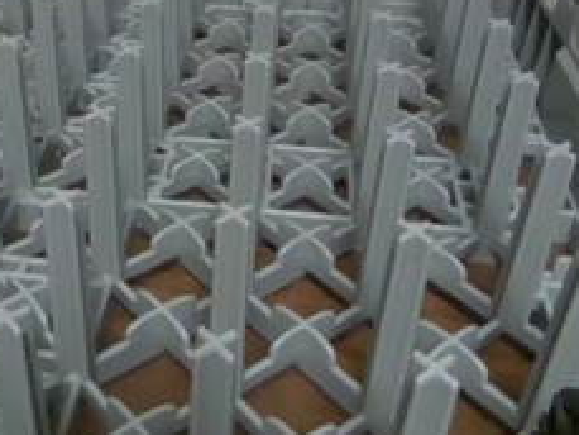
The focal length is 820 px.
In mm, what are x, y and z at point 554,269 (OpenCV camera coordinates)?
(105, 20, 355)

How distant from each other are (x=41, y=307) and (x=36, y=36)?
0.507 ft

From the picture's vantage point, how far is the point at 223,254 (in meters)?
0.265

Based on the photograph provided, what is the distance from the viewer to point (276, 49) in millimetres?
525

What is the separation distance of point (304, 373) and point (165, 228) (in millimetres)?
92

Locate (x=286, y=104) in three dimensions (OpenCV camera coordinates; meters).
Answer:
(-0.003, -0.063, 0.457)

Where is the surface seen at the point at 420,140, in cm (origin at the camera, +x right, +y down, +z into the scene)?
(6.7, -4.1, 44.2)

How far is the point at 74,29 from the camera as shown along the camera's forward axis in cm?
44.5

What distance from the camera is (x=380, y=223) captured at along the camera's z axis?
1.017 ft

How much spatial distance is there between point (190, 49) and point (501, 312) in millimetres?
270

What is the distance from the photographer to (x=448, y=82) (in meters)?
0.483

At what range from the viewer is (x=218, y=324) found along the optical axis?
277 millimetres

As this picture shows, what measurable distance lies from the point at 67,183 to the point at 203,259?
0.248 ft

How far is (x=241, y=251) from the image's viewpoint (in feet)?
0.864

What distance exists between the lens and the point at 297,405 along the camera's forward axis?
30.2 centimetres

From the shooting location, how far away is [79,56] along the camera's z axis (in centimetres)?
44.9

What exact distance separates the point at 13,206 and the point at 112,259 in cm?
6.5
